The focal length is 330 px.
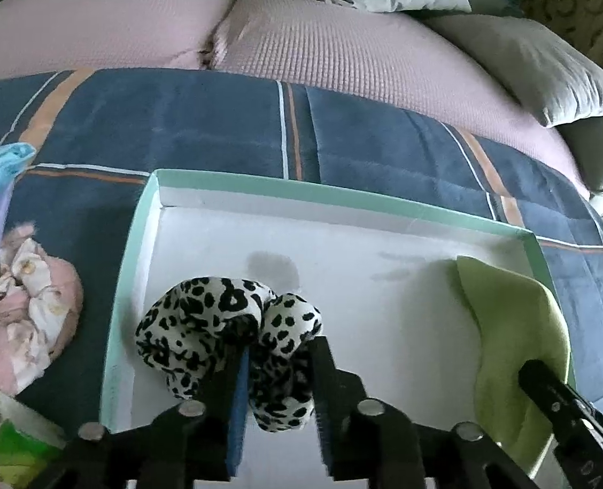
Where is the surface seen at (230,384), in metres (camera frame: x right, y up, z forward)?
(-0.019, -0.039, 0.084)

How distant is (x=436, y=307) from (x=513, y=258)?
0.353 feet

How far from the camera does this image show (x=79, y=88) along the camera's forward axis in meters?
0.219

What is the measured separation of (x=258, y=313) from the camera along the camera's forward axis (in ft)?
0.375

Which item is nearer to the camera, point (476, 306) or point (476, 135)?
point (476, 306)

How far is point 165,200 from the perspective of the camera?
175 millimetres

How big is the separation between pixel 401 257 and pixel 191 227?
13.1 cm

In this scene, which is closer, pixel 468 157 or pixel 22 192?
pixel 22 192

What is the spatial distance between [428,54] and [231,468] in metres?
0.578

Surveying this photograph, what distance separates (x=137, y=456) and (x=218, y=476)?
2.1cm

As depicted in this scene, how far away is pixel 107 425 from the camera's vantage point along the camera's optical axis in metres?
0.096

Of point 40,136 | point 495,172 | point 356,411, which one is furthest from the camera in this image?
point 495,172

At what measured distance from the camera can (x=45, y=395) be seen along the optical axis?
10.8cm

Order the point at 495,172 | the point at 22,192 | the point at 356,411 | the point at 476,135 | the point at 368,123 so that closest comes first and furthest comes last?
the point at 356,411 < the point at 22,192 < the point at 368,123 < the point at 495,172 < the point at 476,135

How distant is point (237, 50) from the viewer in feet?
1.133

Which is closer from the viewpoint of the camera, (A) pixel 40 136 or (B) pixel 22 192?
(B) pixel 22 192

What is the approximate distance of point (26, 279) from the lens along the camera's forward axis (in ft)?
0.386

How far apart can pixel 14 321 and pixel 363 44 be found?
1.613 ft

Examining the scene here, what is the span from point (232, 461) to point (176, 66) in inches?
14.95

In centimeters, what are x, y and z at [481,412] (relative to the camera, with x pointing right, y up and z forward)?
(11.3, -10.0, 16.0)

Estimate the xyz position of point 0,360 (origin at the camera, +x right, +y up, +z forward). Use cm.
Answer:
(-12.2, -4.6, 8.5)

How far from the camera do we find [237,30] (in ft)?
1.244

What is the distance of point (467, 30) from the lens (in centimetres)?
52.7
